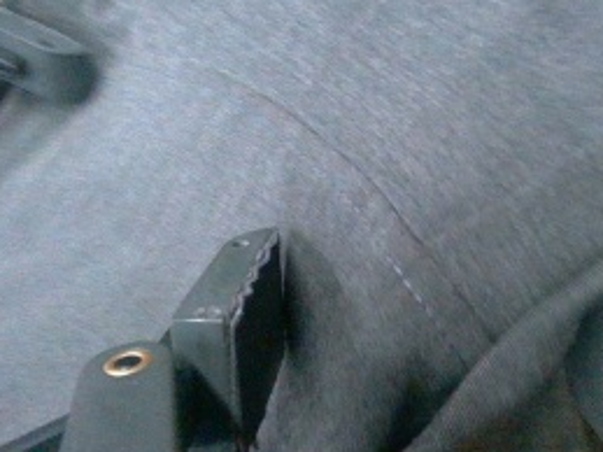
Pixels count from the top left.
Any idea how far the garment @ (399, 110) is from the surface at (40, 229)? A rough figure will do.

Roughly 15cm.

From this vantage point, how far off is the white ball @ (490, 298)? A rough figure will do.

Not in frame.

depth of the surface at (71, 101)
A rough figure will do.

Roughly 20cm.

